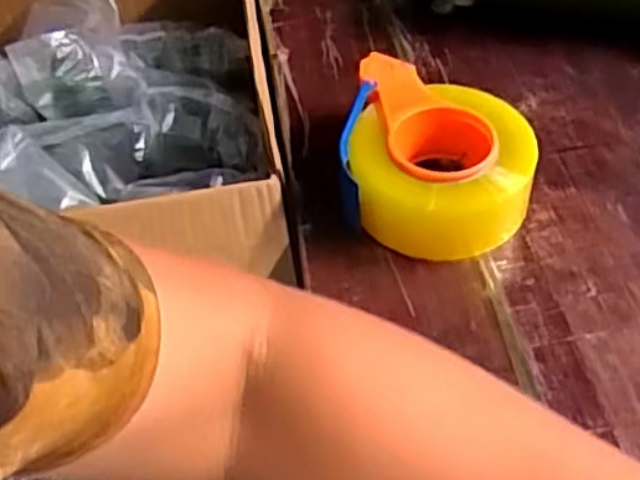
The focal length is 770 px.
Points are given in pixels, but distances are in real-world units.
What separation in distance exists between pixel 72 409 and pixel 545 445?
16.3cm

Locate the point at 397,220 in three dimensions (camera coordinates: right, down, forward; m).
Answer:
(0.056, -0.014, 0.545)

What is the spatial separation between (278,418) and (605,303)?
0.310 m

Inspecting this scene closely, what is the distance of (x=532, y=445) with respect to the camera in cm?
27.5

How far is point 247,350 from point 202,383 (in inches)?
0.81

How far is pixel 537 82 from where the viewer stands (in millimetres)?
679

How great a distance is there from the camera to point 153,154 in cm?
77.2

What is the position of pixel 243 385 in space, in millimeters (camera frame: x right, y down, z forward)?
(-27, 53, 284)

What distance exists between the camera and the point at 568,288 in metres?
0.522

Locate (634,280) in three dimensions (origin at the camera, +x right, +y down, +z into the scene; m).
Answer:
(0.223, 0.029, 0.522)

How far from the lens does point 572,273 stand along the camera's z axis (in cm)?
53.2

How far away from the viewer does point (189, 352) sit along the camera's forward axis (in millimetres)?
276

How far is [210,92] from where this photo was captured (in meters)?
0.765

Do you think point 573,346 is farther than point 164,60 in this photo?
No

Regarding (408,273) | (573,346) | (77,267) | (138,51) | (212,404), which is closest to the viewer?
(77,267)

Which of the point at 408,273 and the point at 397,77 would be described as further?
the point at 397,77

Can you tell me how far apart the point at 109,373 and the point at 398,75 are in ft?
1.356

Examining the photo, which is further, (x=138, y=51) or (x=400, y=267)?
(x=138, y=51)

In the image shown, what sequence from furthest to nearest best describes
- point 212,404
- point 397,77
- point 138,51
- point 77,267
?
point 138,51, point 397,77, point 212,404, point 77,267

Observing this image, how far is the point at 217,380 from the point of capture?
0.277m

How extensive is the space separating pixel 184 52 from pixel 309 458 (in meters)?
0.680

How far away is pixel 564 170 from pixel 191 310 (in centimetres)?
41.4

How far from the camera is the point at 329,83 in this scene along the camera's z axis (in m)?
0.714
